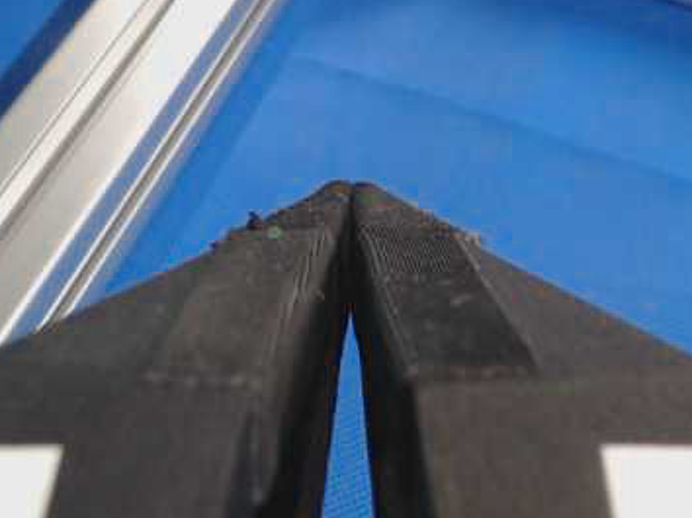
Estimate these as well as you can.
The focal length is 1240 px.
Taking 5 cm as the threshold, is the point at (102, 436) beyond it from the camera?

yes

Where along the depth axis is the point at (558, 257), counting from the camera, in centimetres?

Close to 24.5 cm.

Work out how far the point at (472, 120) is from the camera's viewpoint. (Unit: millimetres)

Around 266 mm.

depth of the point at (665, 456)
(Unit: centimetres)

It's about 7.1 cm away.

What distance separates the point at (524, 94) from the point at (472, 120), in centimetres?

Estimated: 1.5 cm.

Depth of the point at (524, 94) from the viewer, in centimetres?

27.2 cm.

